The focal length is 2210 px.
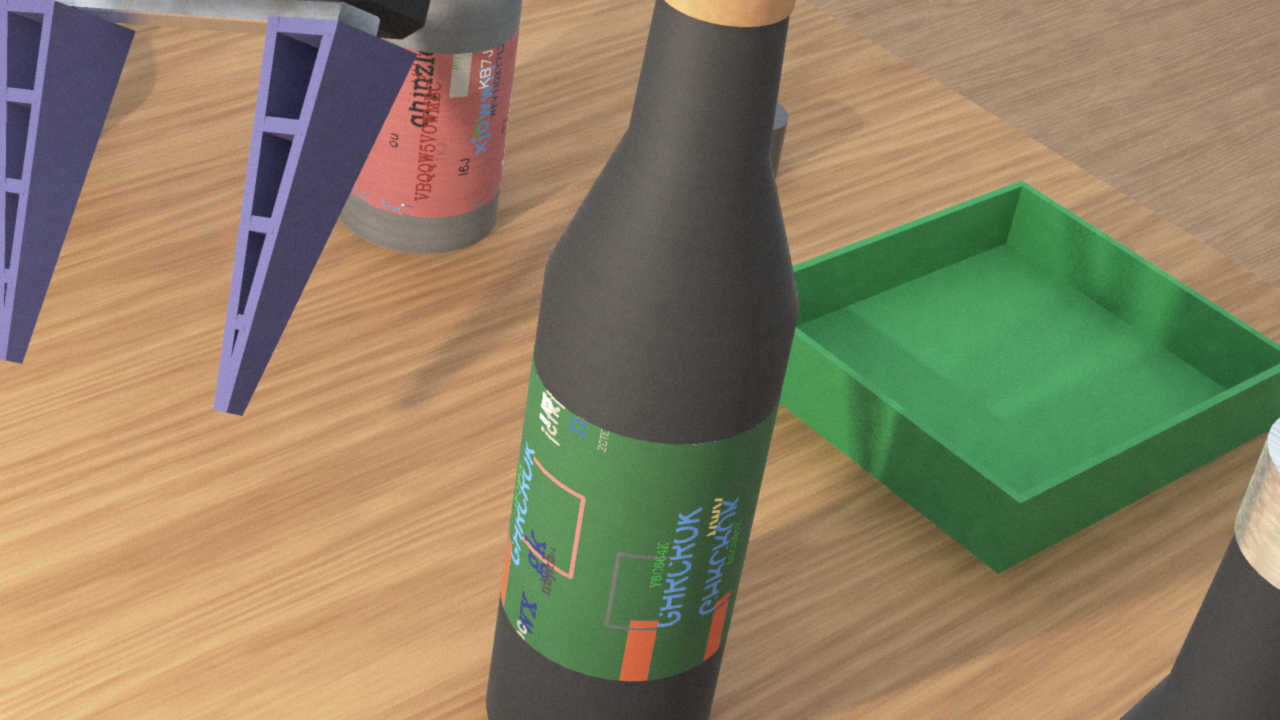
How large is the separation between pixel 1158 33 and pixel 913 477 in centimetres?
207.9

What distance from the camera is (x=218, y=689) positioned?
1.906ft

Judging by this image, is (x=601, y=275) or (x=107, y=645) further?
(x=107, y=645)

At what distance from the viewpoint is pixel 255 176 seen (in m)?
0.48

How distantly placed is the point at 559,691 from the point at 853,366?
0.22m

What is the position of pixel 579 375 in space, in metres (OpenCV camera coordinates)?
(-0.014, 0.004, 0.502)

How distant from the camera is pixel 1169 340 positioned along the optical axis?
77.0cm

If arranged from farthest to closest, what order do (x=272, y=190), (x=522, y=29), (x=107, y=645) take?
1. (x=522, y=29)
2. (x=107, y=645)
3. (x=272, y=190)

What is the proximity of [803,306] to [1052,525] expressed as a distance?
124 mm

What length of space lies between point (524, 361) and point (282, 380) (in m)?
0.08

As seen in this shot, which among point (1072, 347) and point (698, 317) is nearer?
point (698, 317)

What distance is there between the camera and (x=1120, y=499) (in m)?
0.69

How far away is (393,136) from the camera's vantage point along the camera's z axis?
735 millimetres

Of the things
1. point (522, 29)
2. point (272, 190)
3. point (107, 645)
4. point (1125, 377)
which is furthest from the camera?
point (522, 29)

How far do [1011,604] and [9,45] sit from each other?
324 mm

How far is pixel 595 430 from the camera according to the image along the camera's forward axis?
1.662ft

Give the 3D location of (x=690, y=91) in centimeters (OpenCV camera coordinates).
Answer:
(1.1, -5.7, 46.9)

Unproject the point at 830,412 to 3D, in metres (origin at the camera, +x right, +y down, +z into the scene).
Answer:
(0.060, 0.017, 0.701)

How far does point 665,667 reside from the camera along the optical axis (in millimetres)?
548

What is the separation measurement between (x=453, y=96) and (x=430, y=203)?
1.64 inches

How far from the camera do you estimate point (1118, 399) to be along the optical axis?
0.74 m

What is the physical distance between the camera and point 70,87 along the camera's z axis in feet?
1.76

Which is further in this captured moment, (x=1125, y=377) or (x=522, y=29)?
(x=522, y=29)
